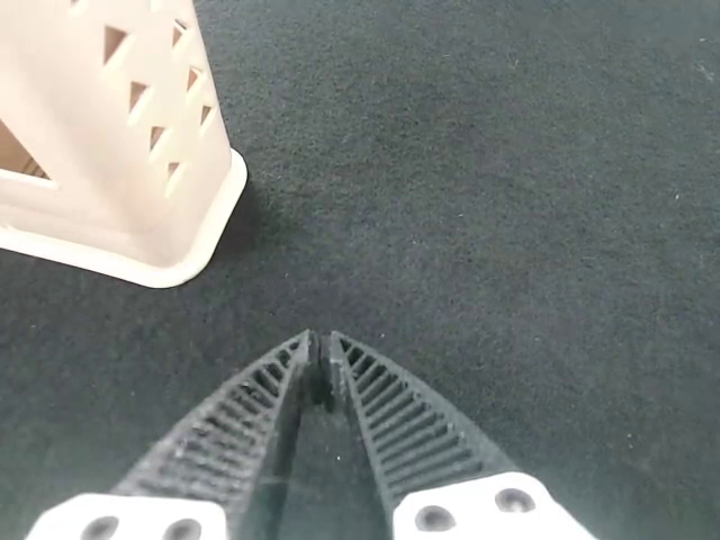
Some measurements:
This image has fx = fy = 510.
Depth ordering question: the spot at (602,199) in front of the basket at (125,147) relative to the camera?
no
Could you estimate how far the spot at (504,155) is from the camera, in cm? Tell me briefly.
It's about 24.8cm away.
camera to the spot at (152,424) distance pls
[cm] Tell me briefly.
Approximately 19.0cm.
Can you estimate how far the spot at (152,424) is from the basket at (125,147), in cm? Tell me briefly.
Close to 10.0cm.
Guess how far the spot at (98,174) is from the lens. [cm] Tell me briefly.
17.2cm or so.
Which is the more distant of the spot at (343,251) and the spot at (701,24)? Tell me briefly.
Looks like the spot at (701,24).
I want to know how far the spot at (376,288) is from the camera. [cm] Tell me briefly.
Roughly 21.8cm.
